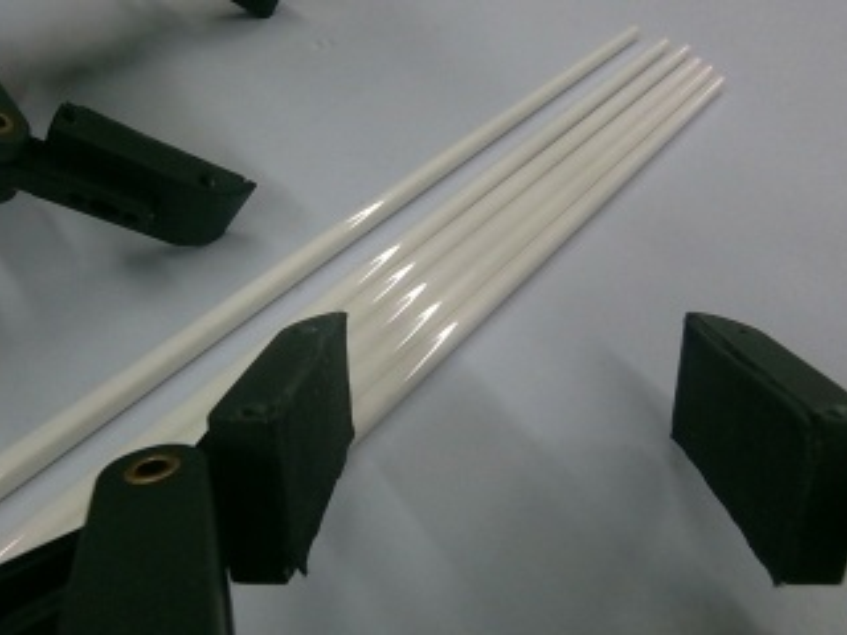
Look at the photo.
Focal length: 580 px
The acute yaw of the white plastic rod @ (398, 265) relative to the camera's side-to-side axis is 38 deg.
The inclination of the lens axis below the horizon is 59 deg.
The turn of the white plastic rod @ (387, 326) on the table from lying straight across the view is 42 deg.
